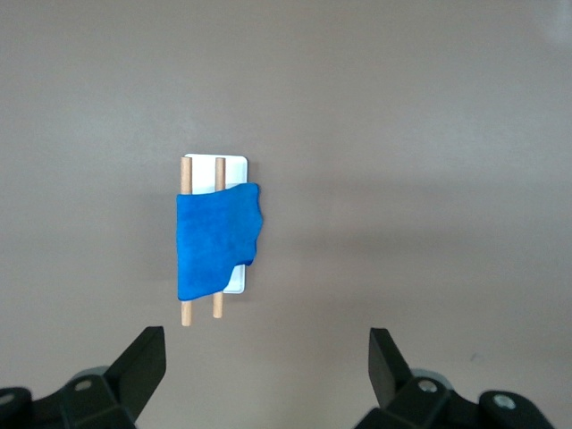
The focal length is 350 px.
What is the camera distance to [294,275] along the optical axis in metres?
0.615

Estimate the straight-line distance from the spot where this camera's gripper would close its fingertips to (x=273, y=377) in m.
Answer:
0.531

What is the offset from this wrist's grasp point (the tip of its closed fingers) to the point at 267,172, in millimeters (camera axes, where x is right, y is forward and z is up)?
(-25, 423, 139)

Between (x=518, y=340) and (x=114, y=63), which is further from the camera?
(x=518, y=340)

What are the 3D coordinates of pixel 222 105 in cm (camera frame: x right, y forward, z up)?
(-10.8, 56.8, 18.5)

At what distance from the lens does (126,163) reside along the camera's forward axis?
573 millimetres

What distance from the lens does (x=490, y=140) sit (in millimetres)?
599

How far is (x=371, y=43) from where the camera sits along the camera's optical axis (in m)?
0.566

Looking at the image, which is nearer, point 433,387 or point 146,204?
point 433,387

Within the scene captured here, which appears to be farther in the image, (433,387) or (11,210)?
(11,210)

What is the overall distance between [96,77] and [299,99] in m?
0.330

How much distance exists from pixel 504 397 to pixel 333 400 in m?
0.632

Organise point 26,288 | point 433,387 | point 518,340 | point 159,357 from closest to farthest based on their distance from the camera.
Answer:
point 433,387, point 159,357, point 26,288, point 518,340

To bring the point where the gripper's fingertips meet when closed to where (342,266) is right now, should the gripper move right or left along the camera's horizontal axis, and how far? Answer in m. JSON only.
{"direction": "right", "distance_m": 0.106}

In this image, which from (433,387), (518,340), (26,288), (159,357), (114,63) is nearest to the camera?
(433,387)

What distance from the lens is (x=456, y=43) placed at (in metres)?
0.573

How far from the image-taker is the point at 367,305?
63.0cm

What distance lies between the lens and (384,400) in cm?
12.6

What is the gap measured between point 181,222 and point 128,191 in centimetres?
15.6

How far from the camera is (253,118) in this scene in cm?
57.3

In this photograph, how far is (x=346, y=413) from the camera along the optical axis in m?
0.659

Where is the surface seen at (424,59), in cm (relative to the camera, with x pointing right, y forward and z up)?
(22.6, 57.4, 26.5)

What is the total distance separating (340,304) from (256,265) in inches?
6.55

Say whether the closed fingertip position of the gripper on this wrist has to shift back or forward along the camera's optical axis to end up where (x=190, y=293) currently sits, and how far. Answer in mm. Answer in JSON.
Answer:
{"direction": "forward", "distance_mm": 356}

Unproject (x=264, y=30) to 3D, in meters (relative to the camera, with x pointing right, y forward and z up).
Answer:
(-0.038, 0.555, 0.302)

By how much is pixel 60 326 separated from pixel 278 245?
1.350 ft

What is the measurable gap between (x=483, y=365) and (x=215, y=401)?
1.691 ft
